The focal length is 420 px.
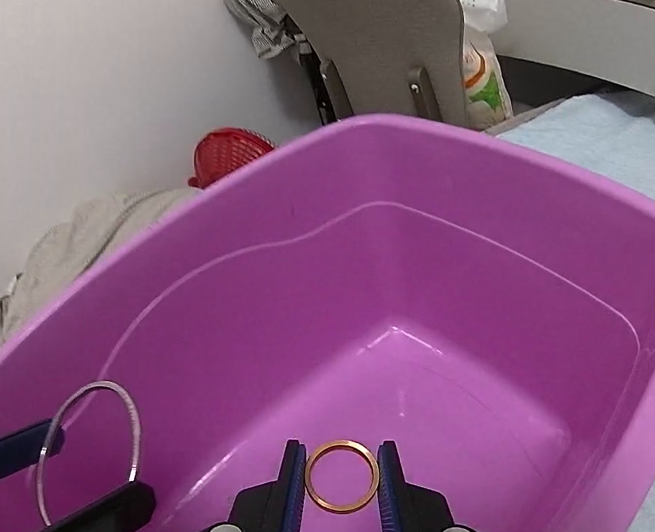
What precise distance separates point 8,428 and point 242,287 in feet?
0.586

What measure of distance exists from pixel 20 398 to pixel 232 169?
0.873 meters

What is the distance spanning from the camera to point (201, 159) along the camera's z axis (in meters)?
1.070

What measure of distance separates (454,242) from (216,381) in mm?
192

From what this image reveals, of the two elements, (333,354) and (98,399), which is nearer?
(98,399)

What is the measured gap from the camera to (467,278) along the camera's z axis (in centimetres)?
28.8

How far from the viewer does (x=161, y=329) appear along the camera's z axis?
0.809ft

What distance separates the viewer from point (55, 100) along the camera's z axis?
874mm

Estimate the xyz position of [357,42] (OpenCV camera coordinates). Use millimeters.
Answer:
(53, -444, 745)

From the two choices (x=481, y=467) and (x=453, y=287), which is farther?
(x=453, y=287)

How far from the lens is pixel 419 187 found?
0.930 ft

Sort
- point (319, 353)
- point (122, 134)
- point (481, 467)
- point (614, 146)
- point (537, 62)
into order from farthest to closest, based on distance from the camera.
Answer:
1. point (122, 134)
2. point (537, 62)
3. point (614, 146)
4. point (319, 353)
5. point (481, 467)

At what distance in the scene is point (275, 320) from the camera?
0.302m

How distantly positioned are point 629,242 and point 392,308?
0.722 feet

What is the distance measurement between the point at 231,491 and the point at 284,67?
1.244 meters

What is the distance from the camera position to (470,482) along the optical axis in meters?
0.251

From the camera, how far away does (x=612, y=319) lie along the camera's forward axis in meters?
0.195

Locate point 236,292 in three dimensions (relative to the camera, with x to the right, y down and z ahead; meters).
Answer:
(-0.060, 0.016, 0.275)

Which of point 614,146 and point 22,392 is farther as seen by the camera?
point 614,146

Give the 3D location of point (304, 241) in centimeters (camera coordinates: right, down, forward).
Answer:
(-1.6, -1.7, 29.6)

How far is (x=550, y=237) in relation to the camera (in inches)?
8.53

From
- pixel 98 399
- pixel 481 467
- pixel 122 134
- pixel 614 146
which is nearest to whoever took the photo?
pixel 98 399

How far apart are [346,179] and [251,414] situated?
0.193 metres
